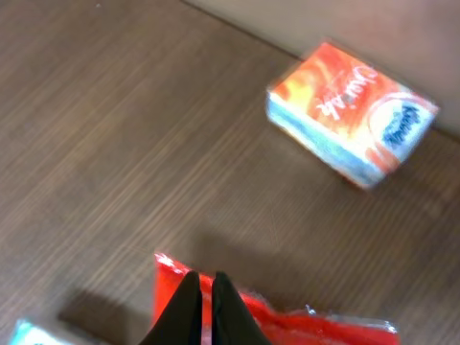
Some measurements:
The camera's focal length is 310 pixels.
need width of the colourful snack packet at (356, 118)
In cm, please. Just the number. 7.3
